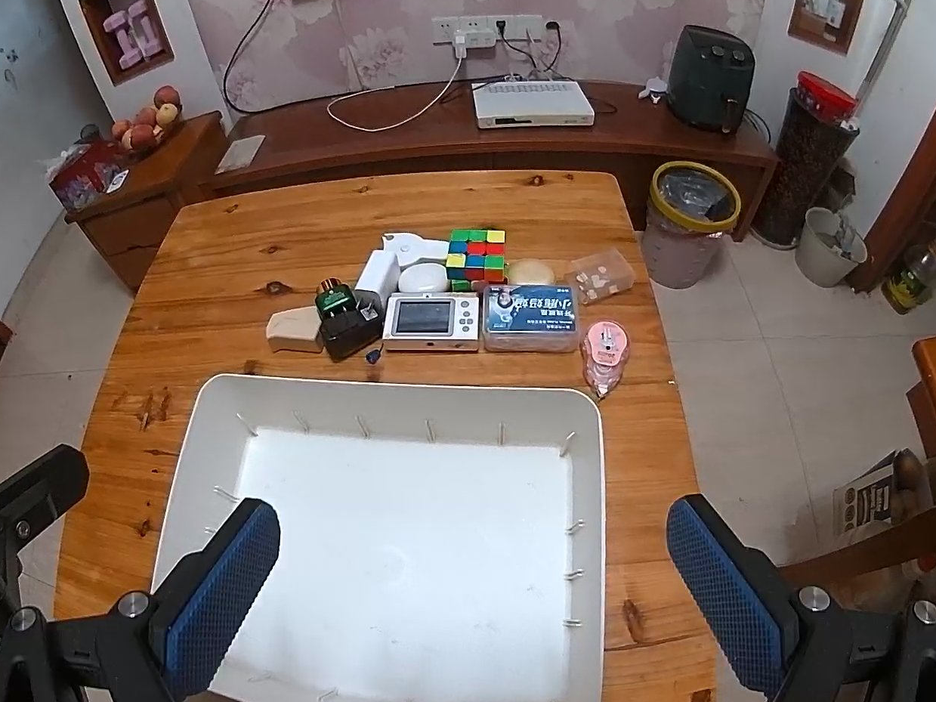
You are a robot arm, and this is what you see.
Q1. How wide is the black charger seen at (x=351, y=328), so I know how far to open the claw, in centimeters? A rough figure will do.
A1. 6 cm

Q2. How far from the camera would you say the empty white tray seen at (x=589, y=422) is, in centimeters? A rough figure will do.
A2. 32 cm

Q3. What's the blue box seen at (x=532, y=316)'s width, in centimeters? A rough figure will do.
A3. 9 cm

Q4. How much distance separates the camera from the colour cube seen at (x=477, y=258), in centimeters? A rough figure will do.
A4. 43 cm

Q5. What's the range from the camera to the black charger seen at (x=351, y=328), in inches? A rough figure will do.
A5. 16 in

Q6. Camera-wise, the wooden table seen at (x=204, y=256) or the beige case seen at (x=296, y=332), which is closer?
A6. the beige case

